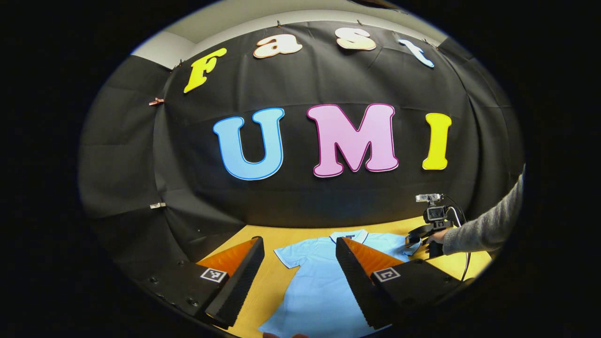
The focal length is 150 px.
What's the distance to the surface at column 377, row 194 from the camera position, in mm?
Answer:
I'd say 578 mm.
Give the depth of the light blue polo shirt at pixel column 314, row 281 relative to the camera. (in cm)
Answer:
The light blue polo shirt at pixel column 314, row 281 sits about 35.1 cm away.
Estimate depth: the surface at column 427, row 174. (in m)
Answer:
Approximately 0.502 m.
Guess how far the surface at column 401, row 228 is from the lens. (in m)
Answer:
I'd estimate 0.545 m.
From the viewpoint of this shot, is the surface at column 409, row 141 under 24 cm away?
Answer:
no
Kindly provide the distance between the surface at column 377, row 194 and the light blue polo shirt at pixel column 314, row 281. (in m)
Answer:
The distance is about 0.462 m.
